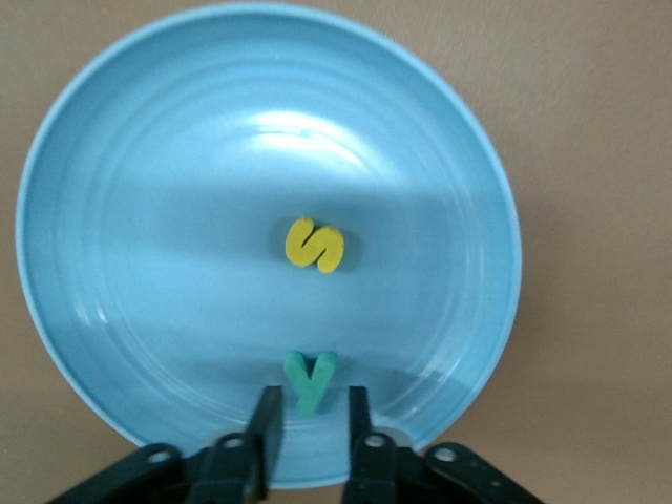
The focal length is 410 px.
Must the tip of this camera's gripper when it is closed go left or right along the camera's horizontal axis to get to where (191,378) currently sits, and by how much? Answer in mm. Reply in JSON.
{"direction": "left", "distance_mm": 59}

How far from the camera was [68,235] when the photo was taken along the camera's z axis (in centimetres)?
16.4

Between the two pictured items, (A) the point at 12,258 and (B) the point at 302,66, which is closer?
(B) the point at 302,66

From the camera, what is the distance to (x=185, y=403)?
191 millimetres

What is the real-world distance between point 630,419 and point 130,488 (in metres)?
0.220

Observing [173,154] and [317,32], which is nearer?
[317,32]

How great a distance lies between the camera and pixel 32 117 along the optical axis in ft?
0.562

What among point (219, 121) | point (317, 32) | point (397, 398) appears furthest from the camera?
point (397, 398)

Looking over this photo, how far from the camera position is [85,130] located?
6.01 inches

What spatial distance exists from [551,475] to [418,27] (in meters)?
0.224

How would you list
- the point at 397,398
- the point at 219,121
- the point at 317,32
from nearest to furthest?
the point at 317,32, the point at 219,121, the point at 397,398

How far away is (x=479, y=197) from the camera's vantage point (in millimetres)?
156

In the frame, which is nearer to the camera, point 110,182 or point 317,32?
point 317,32

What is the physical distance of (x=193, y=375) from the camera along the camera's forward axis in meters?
0.191

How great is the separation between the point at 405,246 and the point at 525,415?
109 millimetres

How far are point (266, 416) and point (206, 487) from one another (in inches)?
1.80

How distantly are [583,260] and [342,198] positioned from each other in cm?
11.0

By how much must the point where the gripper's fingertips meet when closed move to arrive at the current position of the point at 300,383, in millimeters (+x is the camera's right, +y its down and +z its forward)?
(-7, -4, 23)

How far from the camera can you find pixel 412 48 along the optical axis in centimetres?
15.9

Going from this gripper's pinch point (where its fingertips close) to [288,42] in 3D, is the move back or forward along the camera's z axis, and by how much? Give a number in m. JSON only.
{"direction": "back", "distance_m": 0.019}

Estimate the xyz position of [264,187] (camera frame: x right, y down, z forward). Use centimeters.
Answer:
(-3.1, -2.9, 16.9)

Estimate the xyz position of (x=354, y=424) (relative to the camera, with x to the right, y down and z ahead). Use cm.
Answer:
(0.5, 5.4, 12.9)

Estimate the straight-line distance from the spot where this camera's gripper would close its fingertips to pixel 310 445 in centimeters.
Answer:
3.7

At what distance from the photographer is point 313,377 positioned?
0.611 ft

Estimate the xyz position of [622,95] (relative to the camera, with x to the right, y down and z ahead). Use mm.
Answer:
(113, -64, 160)

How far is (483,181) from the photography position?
0.498 ft

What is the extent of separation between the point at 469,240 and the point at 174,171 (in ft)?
0.408
